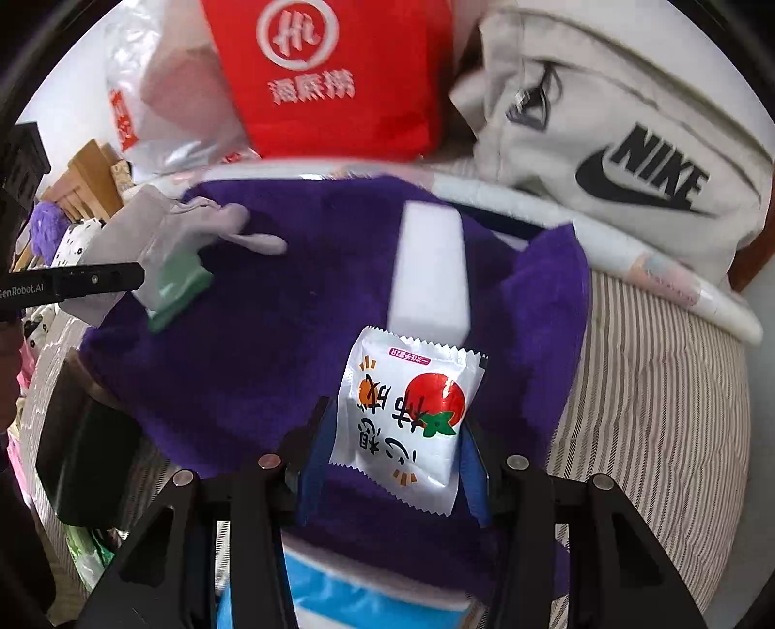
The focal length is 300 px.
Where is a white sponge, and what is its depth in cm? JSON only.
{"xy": [431, 271], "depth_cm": 13.1}
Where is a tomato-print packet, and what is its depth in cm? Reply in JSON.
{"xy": [407, 421], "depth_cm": 10.3}
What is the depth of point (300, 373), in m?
0.17
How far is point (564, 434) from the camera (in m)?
0.15
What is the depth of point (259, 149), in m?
0.30
